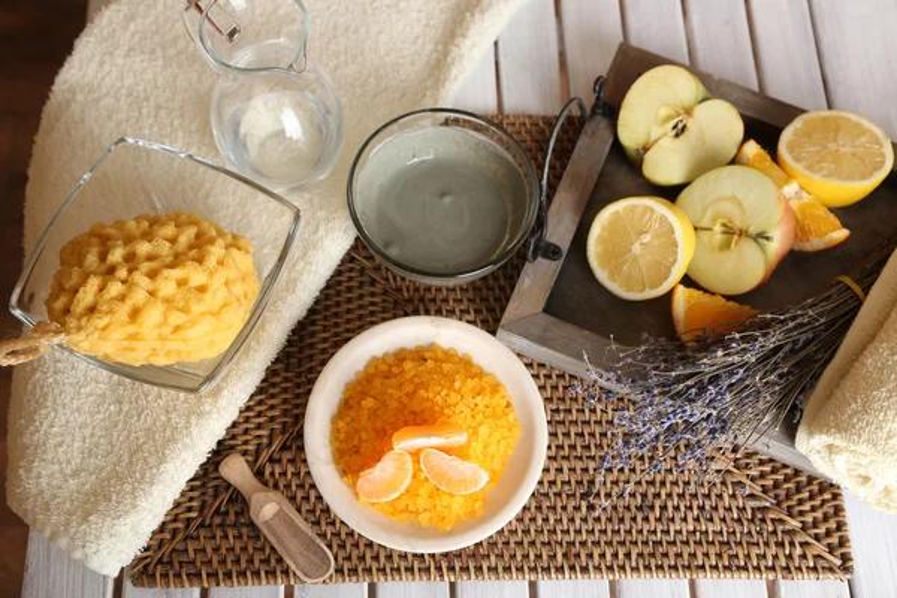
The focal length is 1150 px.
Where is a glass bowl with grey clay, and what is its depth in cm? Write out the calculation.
Location: (443, 196)
Edge pixels: (349, 184), (538, 207)
Span in the image = sqrt((538 - 349)**2 + (207 - 184)**2) = 190 px
Actual span ~ 11.8 cm
Distance from the camera = focal length * actual span / span in the image = 1150 * 11.8 / 190 = 71.4 cm
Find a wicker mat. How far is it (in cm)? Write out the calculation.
Location: (544, 529)
Edge pixels: (222, 446), (843, 518)
Span in the image = sqrt((843 - 222)**2 + (518 - 446)**2) = 625 px
Actual span ~ 38.3 cm
Distance from the camera = focal length * actual span / span in the image = 1150 * 38.3 / 625 = 70.5 cm
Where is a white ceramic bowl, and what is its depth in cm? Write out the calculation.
Location: (495, 497)
Edge pixels: (310, 401), (543, 461)
Span in the image = sqrt((543 - 310)**2 + (461 - 401)**2) = 241 px
Actual span ~ 14.2 cm
Distance from the camera = focal length * actual span / span in the image = 1150 * 14.2 / 241 = 67.8 cm
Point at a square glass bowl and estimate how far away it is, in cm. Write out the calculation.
Location: (162, 195)
Edge pixels: (30, 254), (299, 219)
Span in the image = sqrt((299 - 30)**2 + (254 - 219)**2) = 271 px
Actual span ~ 16.2 cm
Distance from the camera = focal length * actual span / span in the image = 1150 * 16.2 / 271 = 68.7 cm
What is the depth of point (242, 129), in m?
0.71
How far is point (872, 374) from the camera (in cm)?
63.7
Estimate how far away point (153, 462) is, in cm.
67.4
